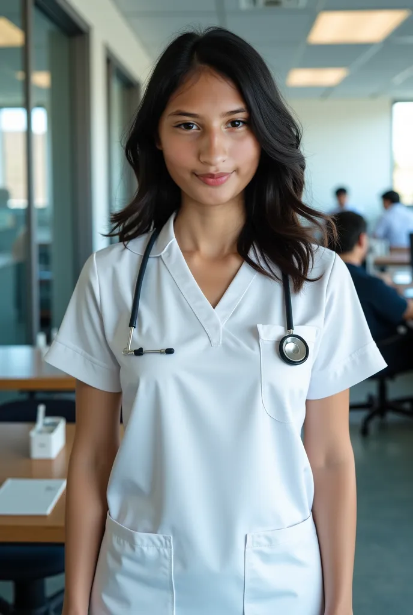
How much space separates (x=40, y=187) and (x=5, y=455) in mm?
2666

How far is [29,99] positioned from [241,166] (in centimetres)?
299

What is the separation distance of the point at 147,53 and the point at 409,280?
3.91m

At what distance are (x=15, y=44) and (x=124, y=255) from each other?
9.67ft

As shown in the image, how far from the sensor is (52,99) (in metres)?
4.35

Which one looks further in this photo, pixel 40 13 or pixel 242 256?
pixel 40 13

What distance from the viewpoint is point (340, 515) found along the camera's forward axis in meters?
1.03

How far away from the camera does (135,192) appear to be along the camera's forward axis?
125 cm

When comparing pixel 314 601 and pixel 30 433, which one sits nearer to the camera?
pixel 314 601

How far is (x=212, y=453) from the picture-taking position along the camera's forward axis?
0.97 meters

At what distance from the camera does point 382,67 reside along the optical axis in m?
8.11

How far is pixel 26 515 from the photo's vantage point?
1.34 m

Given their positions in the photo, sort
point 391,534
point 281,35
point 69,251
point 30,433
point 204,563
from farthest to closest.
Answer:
point 281,35 > point 69,251 > point 391,534 > point 30,433 > point 204,563

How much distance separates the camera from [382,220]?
8.57 metres

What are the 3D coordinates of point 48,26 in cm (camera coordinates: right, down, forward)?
(-100, -178, 431)

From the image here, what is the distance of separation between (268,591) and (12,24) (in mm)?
3353

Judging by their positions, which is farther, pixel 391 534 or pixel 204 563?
pixel 391 534

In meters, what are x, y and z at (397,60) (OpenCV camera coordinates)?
(2.15, -2.78, 7.69)

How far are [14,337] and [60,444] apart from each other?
2156 mm

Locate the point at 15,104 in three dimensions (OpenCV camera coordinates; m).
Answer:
(-1.00, -1.06, 3.57)

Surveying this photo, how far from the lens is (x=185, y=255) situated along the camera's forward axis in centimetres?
113

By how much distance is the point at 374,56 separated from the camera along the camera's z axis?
745cm

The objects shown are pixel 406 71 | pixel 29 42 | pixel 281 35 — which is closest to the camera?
pixel 29 42
